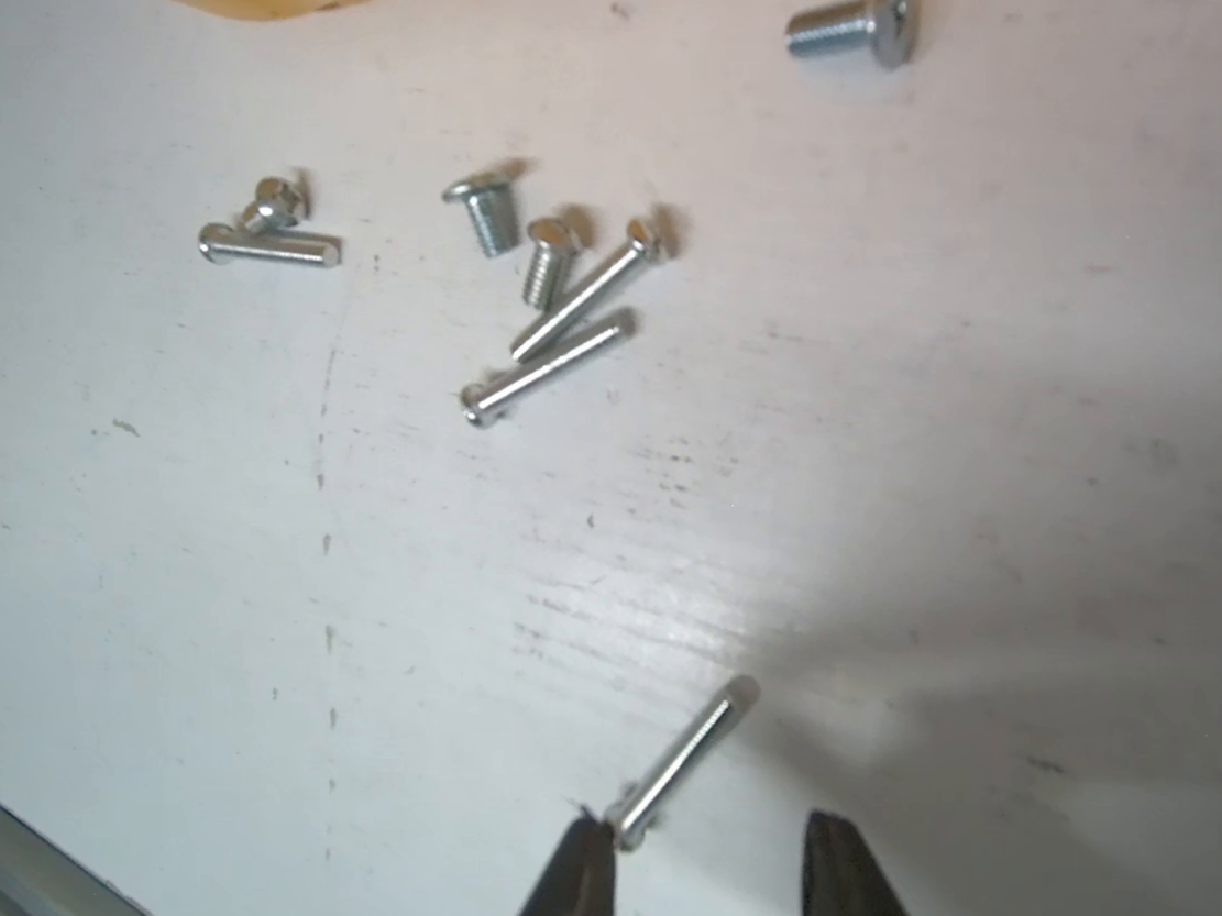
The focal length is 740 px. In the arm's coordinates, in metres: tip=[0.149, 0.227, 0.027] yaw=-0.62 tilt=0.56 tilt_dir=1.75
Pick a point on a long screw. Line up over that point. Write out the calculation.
Long screw: pixel (682, 762)
Going straight down, the gripper lands at: (758, 768)
Offset right in the image ≈ -0.013 m
Offset up in the image ≈ -0.002 m
Image right, in the arm's axes = (cos(yaw), sin(yaw)) = (cos(-0.62), sin(-0.62)) = (0.814, -0.581)
Image up, in the arm's axes = (-sin(yaw), cos(yaw)) = (0.581, 0.814)
Move = offset right · image right + offset up · image up = -0.013 · (0.814, -0.581) + (-0.002) · (0.581, 0.814) = (-0.012, 0.006) m
New position = tip + move = (0.149, 0.227) + (-0.012, 0.006) = (0.137, 0.233) m
Distance to move = √((-0.012)² + 0.006²) = 0.013 m
Lined up before the move (within 0.02 m)? 0.013 < 0.02, so yes
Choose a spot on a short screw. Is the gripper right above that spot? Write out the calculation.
Short screw: pixel (856, 17)
Going straight down, the gripper lands at: (758, 768)
Offset right in the image ≈ 0.014 m
Offset up in the image ≈ 0.103 m
Image right, in the arm's axes = (cos(yaw), sin(yaw)) = (cos(-0.62), sin(-0.62)) = (0.814, -0.581)
Image up, in the arm's axes = (-sin(yaw), cos(yaw)) = (0.581, 0.814)
Move = offset right · image right + offset up · image up = 0.014 · (0.814, -0.581) + 0.103 · (0.581, 0.814) = (0.071, 0.076) m
New position = tip + move = (0.149, 0.227) + (0.071, 0.076) = (0.220, 0.303) m
Distance to move = √(0.071² + 0.076²) = 0.104 m
Lined up (within 0.02 m)? 0.104 ≥ 0.02, so no
